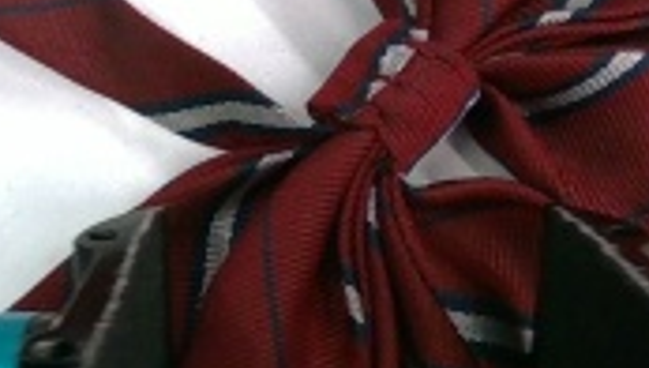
Tell me the distance between the camera and point (245,163). [cm]
Approximately 10.4 centimetres.
How far back from the lens is the striped bow near (452,167) in cm?
About 10.9 centimetres from the camera.
how far point (271,152) from the striped bow near (452,167)
[cm]
Somewhere around 2.4 centimetres.
Depth reading at point (271,152) in cm?
Close to 10.4 centimetres.
Based on this photo, what's the distance between point (181,159) and point (392,238) in cm?
About 3.2 centimetres.
